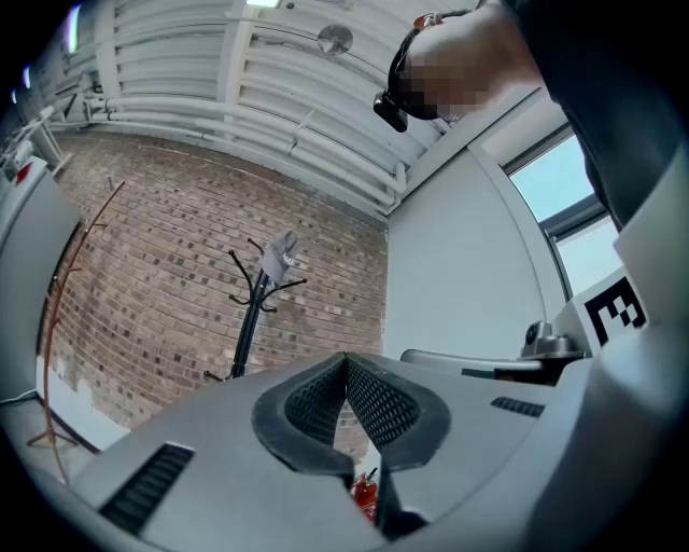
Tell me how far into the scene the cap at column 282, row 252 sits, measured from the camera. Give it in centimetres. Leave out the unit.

58.9

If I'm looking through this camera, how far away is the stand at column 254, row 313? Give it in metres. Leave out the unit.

0.624

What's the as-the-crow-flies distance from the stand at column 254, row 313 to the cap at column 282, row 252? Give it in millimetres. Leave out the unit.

286

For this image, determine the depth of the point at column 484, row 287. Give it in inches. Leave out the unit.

29.5

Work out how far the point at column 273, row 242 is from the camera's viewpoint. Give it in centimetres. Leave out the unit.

57.4

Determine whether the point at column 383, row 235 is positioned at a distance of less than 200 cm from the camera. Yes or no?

Yes

